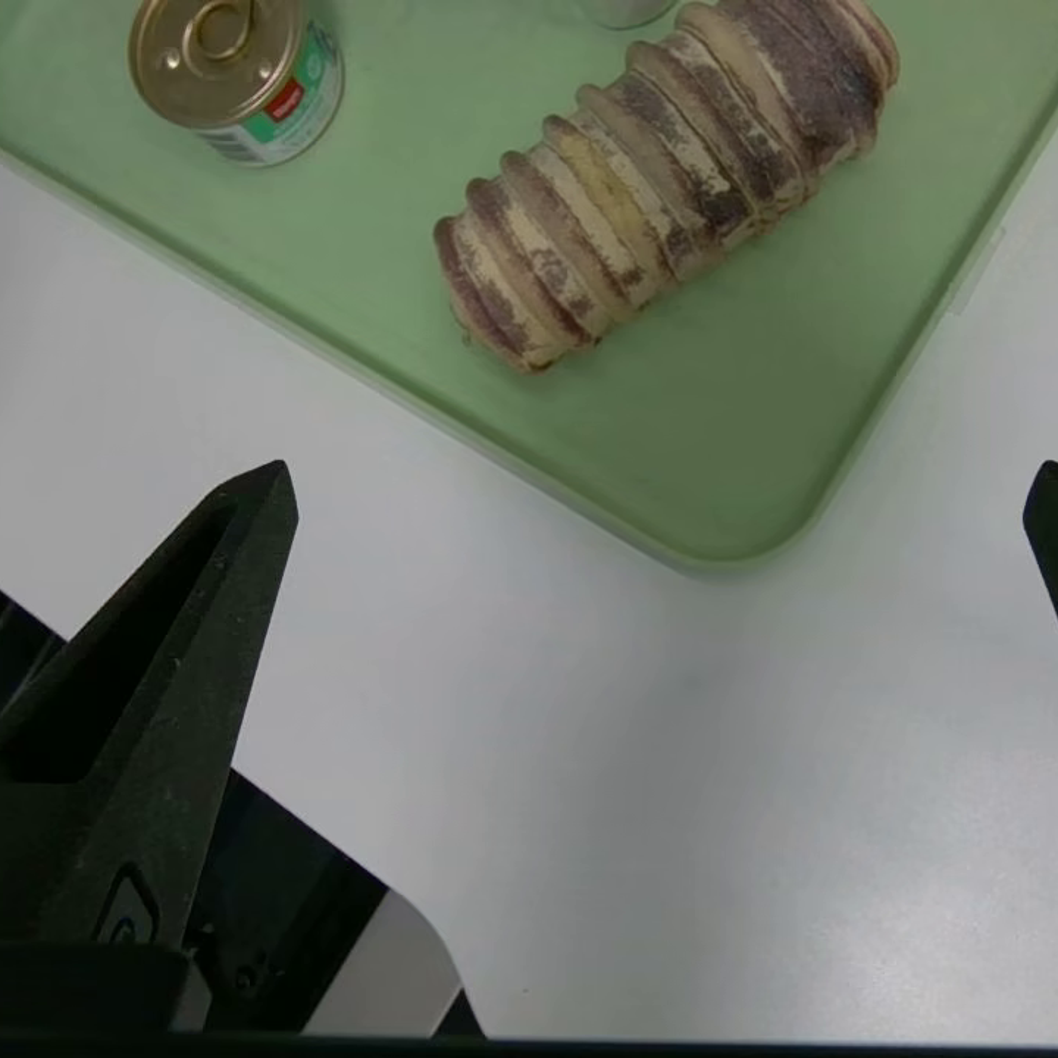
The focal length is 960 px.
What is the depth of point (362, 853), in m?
0.322
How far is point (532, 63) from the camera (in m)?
0.332
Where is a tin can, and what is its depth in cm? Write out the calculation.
Pixel: (237, 68)
Edges: (135, 83), (343, 83)
Span in the image = 343 - 135 = 208 px
Real span ~ 7.0 cm
Distance from the camera = focal length * real span / span in the image = 960 * 7.0 / 208 = 32.3 cm
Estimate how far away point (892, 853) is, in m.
0.284
